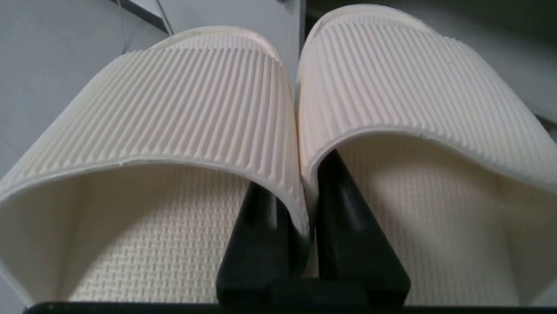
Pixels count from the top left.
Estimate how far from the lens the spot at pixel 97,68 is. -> I'd say 1.3 meters.
